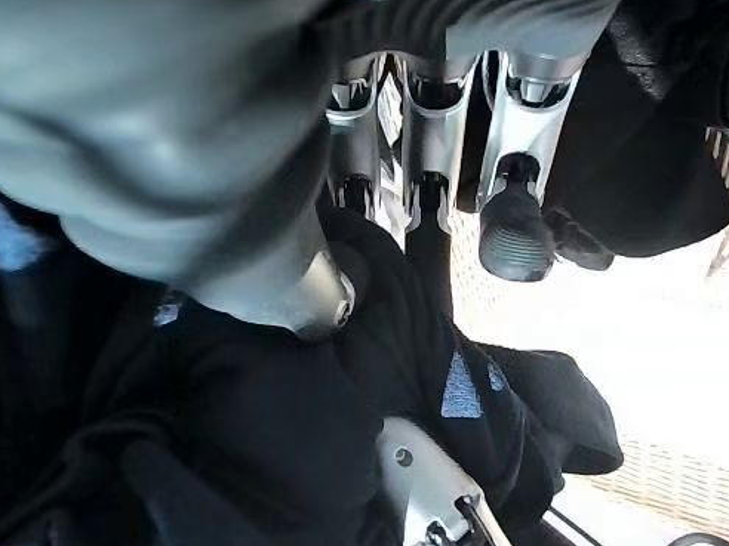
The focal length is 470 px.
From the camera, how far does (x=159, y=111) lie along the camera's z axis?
54 mm

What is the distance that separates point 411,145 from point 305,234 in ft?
0.253

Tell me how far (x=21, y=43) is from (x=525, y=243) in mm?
102

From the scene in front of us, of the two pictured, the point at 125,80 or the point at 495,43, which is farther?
the point at 495,43

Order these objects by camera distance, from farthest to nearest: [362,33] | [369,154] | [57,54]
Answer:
1. [369,154]
2. [362,33]
3. [57,54]

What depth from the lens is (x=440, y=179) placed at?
149 millimetres

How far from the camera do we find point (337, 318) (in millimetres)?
96

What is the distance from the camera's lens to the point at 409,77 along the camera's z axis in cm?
13.0

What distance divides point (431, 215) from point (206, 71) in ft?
0.340

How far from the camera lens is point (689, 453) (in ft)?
1.155

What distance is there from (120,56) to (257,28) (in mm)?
15

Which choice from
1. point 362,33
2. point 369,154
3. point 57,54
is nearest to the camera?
point 57,54

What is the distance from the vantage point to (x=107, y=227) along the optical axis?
6.4 cm

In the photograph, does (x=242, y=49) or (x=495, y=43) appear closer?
(x=242, y=49)

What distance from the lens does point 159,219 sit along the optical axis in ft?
0.208

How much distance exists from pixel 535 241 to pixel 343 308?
0.055m

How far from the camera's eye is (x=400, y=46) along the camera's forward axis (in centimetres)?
7.3

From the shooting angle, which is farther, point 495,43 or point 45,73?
point 495,43

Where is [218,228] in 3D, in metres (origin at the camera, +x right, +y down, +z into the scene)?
(-0.020, -0.006, 0.065)

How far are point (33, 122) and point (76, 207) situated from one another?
1.1cm

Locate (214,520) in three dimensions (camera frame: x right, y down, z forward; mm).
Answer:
(-27, 44, 79)

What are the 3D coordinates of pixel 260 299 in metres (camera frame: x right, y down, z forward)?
(-0.017, 0.005, 0.078)

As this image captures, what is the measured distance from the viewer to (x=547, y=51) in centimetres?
8.5
